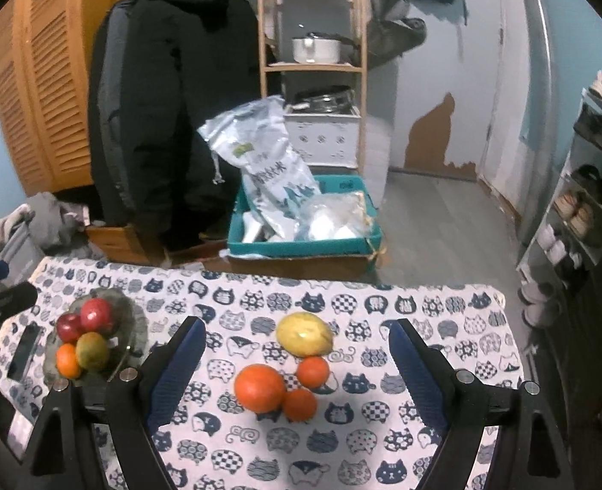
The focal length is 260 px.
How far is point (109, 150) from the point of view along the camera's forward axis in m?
0.549

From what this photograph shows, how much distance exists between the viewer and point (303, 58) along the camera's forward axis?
64.2 cm

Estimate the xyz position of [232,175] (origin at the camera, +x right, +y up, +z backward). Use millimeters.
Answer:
(-182, 187, -678)

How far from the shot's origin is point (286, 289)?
17.18 inches

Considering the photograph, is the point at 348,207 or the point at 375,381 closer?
the point at 375,381

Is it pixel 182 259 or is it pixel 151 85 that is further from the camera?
pixel 182 259

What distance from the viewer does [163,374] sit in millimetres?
71

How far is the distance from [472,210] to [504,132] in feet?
1.956

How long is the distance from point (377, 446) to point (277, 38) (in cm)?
118.7

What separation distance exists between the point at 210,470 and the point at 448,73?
6.105ft

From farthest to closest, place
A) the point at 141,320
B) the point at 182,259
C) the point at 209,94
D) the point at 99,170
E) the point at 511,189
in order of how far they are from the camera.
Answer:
the point at 511,189
the point at 182,259
the point at 99,170
the point at 209,94
the point at 141,320

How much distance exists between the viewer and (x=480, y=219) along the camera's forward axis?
1.242 metres

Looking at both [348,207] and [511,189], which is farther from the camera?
[511,189]

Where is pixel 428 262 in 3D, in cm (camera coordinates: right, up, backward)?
(54.0, -7.1, -103.0)

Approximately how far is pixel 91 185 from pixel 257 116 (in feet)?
2.887

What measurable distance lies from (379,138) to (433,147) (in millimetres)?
705

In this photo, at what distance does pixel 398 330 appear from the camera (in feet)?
0.338

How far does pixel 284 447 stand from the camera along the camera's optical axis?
0.873 ft

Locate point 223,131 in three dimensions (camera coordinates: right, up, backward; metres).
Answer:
(-0.171, 0.253, -0.533)

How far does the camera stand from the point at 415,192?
1.440 meters

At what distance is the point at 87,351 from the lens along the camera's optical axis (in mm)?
292

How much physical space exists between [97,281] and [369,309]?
1.887 feet

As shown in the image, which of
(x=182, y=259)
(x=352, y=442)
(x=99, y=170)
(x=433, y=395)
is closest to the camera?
(x=433, y=395)
